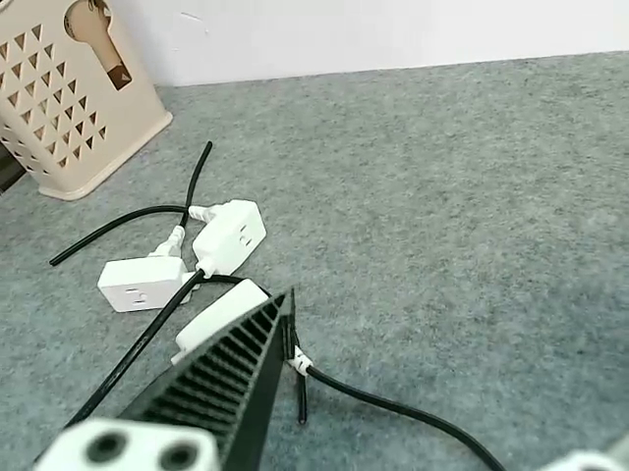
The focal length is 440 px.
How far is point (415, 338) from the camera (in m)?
0.220
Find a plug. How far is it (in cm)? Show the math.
Position in the image: (232, 235)
Endpoints: (202, 268), (257, 205)
Size in pixels = √((257 - 202)² + (268 - 205)²) = 84 px
Physical size ≈ 5.4 cm
Depth = focal length × physical size / size in pixels = 440 × 5.4 / 84 = 28.3 cm
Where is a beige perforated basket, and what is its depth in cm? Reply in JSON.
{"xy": [71, 128], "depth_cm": 37.2}
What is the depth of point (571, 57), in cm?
37.1
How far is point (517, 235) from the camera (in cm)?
25.0
